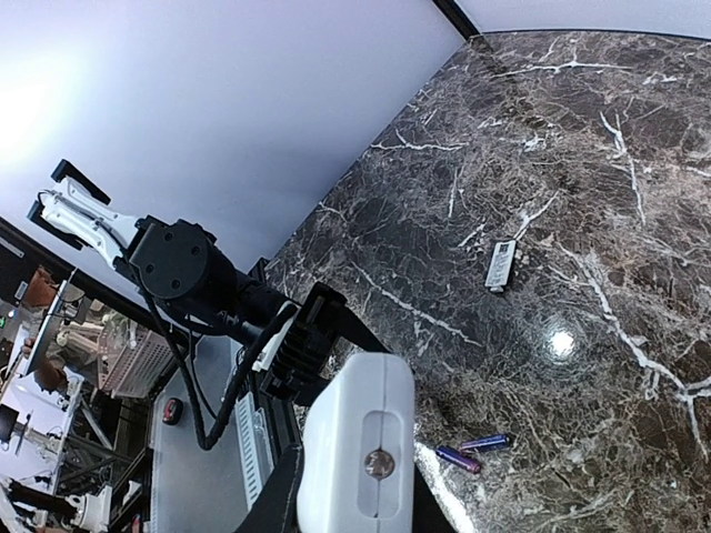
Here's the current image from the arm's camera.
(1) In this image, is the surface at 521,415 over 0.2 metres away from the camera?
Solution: yes
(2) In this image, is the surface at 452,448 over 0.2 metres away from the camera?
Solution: yes
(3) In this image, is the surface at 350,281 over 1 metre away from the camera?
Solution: no
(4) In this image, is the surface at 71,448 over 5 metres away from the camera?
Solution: no
